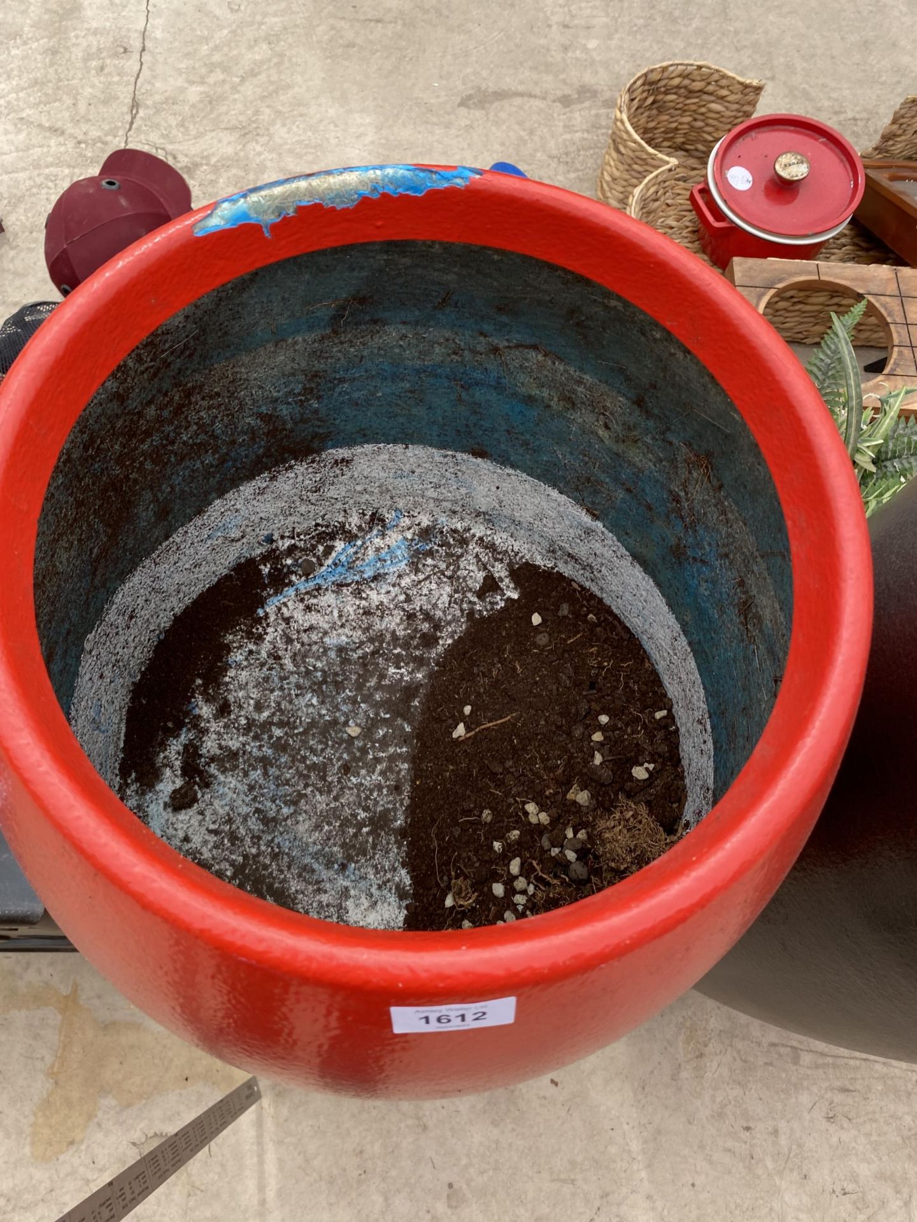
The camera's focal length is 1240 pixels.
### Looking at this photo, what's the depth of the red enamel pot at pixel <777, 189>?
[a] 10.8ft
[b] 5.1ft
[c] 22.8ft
[b]

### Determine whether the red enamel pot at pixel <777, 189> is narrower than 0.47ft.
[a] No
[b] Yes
[a]

